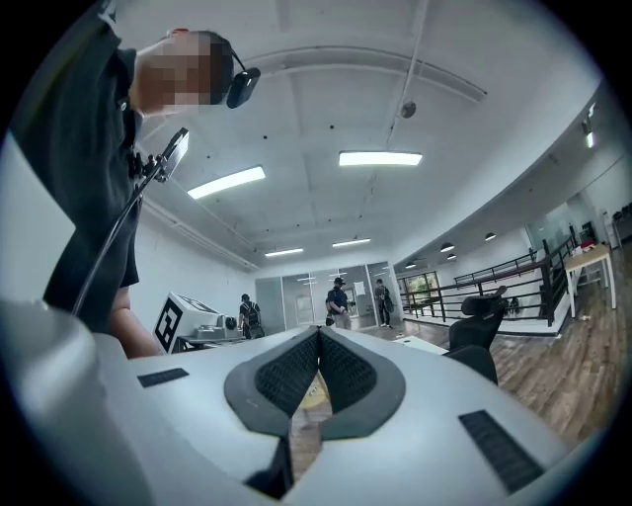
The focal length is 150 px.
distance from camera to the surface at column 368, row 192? 3.6 metres
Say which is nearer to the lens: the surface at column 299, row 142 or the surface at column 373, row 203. The surface at column 299, row 142
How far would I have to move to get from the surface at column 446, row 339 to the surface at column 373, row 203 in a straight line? 3.8 metres
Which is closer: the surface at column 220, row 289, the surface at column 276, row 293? The surface at column 220, row 289
